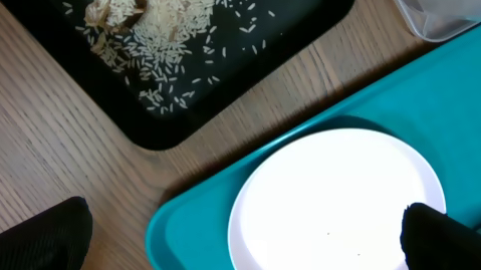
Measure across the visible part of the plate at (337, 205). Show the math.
Actual size: about 18.9 cm
Opposite edges: (233, 204), (445, 204)
Size in pixels = 445 - 233 = 212 px
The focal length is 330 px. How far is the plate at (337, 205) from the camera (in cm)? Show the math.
Depth = focal length * actual size / size in pixels = 330 * 18.9 / 212 = 29.4 cm
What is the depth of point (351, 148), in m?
0.28
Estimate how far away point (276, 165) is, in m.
0.28
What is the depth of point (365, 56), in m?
0.26
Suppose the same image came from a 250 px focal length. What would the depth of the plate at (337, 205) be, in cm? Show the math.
Depth = focal length * actual size / size in pixels = 250 * 18.9 / 212 = 22.3 cm
